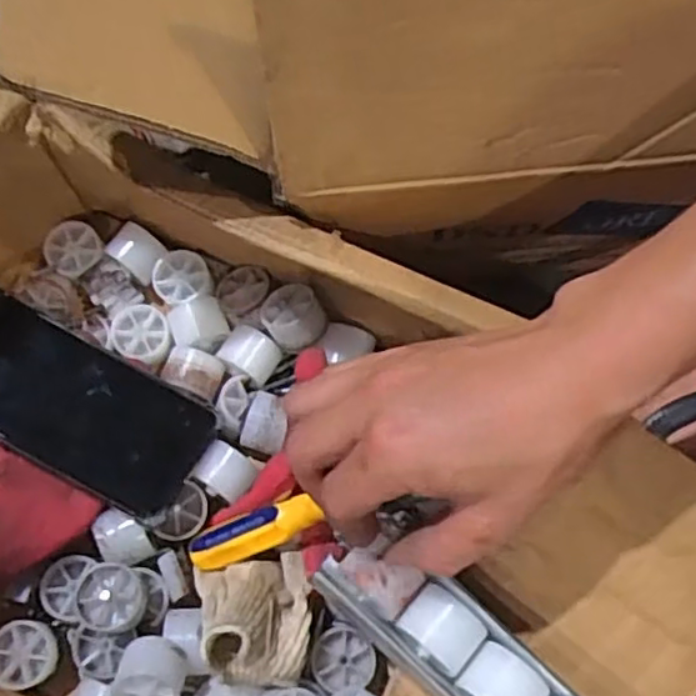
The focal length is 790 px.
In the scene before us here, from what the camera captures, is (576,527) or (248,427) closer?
(576,527)

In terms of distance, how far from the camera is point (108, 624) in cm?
40.3

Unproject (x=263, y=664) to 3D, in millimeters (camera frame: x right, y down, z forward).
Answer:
(-43, 159, 392)

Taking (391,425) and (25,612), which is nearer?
(391,425)

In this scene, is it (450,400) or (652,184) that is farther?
(652,184)

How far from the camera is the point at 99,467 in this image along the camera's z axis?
42.8 centimetres

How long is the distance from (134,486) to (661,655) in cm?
28.5

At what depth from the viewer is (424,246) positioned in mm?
454

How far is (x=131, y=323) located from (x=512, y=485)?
28.6cm

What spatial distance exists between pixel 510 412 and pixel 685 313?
0.069m

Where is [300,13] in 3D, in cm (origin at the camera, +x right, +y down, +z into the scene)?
(-2.0, -14.1, 33.3)

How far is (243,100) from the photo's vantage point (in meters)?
0.391

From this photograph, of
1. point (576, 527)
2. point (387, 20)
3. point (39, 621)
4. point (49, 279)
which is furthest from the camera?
point (49, 279)

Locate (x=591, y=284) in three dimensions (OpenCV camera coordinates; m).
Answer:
(0.093, -0.024, 0.304)

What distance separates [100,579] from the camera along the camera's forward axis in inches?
16.12

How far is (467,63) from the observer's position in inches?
13.92

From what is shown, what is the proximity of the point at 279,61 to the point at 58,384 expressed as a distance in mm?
220

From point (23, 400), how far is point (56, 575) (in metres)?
0.099

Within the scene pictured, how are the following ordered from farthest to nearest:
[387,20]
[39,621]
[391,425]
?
[39,621] → [387,20] → [391,425]

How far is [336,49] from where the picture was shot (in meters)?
0.344

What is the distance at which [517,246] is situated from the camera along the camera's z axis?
46.3 cm

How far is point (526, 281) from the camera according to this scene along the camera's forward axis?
20.15 inches

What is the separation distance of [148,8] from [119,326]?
0.623 ft
